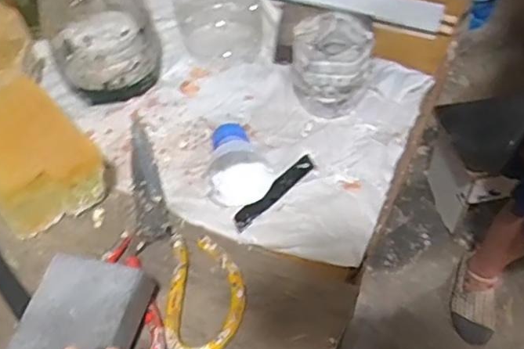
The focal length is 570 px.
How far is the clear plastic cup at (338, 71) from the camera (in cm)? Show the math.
Edges: (332, 11), (332, 118)
Actual size ~ 10.0 cm
Size in pixels = 118 - 11 = 107 px
Distance from the camera = focal length * actual size / size in pixels = 570 * 10.0 / 107 = 53.3 cm
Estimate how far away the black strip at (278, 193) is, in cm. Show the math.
Edges: (235, 226), (311, 159)
Actual size ~ 8.9 cm
Size in pixels = sqrt((311 - 235)**2 + (226 - 159)**2) = 101 px
Distance from the camera = focal length * actual size / size in pixels = 570 * 8.9 / 101 = 50.2 cm
